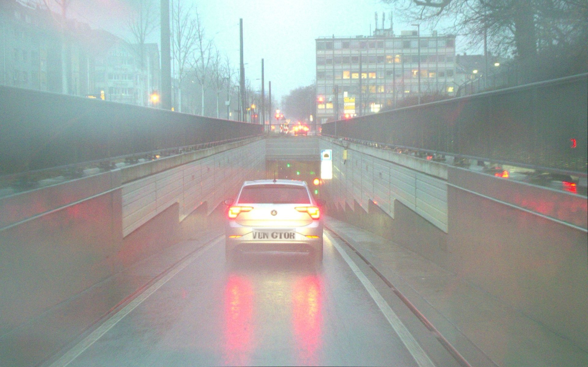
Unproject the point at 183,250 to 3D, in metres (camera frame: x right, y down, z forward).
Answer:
(-1.76, 1.13, 17.04)

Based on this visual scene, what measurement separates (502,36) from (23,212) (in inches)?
1661

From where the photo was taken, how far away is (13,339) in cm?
907

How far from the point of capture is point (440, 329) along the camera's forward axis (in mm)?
10057

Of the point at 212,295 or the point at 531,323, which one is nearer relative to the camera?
the point at 531,323

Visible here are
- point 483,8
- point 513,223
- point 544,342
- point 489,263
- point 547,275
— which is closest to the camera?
point 544,342

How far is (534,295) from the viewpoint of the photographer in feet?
34.2

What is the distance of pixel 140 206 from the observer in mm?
16572

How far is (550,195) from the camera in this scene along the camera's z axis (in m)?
9.56

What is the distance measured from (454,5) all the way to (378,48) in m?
4.78

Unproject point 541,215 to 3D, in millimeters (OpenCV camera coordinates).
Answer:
(2396, 337, 10078)

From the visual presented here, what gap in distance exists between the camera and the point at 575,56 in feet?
117

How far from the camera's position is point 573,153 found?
32.2 feet

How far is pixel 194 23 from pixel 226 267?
23.4 metres

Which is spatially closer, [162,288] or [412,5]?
[162,288]

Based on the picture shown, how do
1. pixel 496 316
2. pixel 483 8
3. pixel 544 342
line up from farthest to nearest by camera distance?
pixel 483 8, pixel 496 316, pixel 544 342

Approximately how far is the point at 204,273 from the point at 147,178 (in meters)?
1.91

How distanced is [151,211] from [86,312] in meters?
7.21

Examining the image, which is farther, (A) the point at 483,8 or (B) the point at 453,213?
(A) the point at 483,8

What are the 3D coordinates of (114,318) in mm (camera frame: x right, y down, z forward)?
(-1836, 1428, 10890)

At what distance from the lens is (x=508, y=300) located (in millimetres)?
11837

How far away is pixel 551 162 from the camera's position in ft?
34.9

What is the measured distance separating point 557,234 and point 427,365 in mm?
2173
